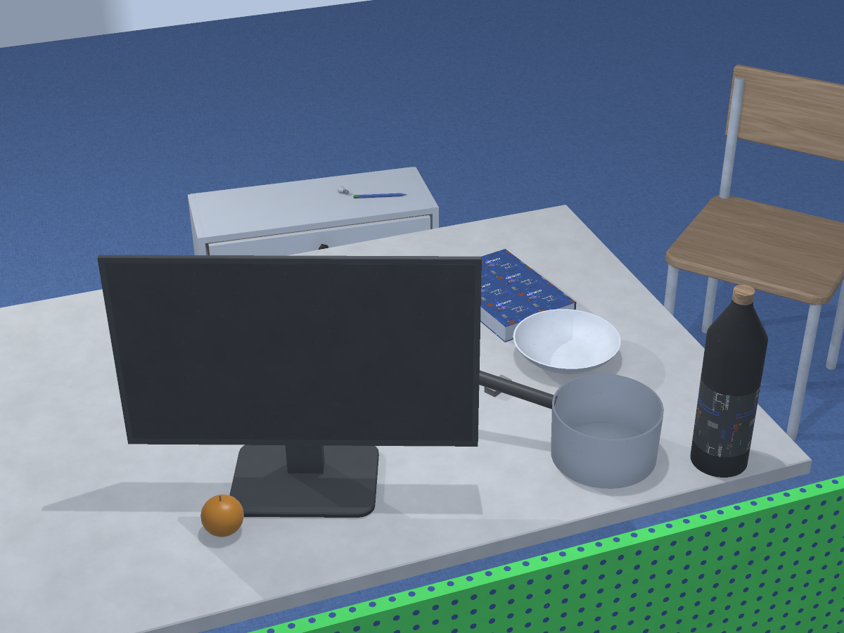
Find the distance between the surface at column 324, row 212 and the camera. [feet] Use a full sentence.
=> Relative to the camera, the surface at column 324, row 212 sits at a depth of 11.3 ft.
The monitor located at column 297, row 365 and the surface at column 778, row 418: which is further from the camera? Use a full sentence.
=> Between the monitor located at column 297, row 365 and the surface at column 778, row 418, the object deeper in the scene is the surface at column 778, row 418.
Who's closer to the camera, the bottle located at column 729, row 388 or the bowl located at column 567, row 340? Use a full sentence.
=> Weighing the bottle located at column 729, row 388 against the bowl located at column 567, row 340 for camera distance, the nearer is the bottle.
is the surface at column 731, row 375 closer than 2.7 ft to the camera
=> No.
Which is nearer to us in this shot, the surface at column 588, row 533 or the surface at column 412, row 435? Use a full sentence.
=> The surface at column 588, row 533 and the surface at column 412, row 435 differ in depth, and the closer of them is the surface at column 412, row 435.
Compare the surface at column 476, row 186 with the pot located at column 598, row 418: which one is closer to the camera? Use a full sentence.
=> Checking the surface at column 476, row 186 against the pot located at column 598, row 418, the one with less depth is the pot located at column 598, row 418.
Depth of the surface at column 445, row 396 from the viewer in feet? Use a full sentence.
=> Looking through the camera, the surface at column 445, row 396 is about 6.2 ft away.
